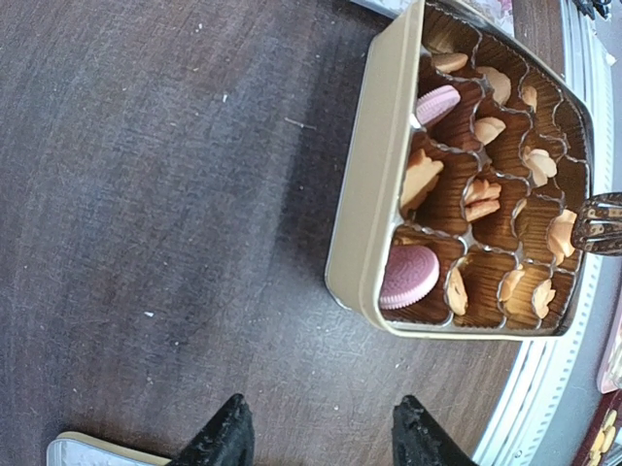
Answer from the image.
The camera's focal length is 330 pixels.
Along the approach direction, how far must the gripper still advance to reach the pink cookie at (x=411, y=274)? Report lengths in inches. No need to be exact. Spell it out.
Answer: three inches
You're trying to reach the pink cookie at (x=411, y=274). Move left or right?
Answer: right
